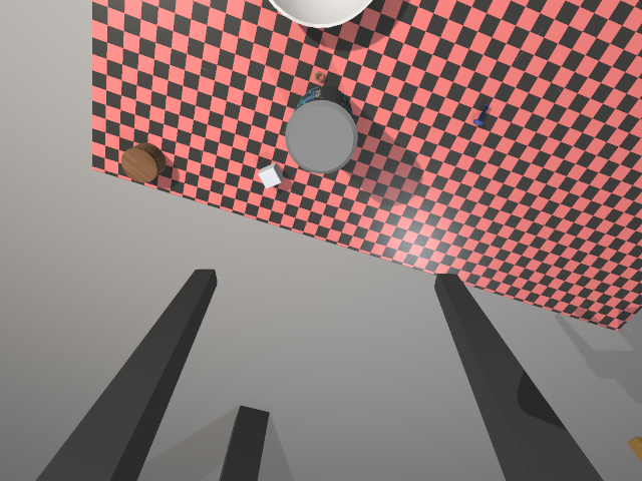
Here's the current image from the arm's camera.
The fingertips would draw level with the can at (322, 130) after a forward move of 20.5cm.
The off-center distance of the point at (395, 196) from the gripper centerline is 9.2cm to the right.
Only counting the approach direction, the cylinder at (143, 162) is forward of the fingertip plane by 30.0cm.
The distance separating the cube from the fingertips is 32.0cm.
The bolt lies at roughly 40.6cm from the camera.
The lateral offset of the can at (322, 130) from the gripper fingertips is 0.5cm to the left.
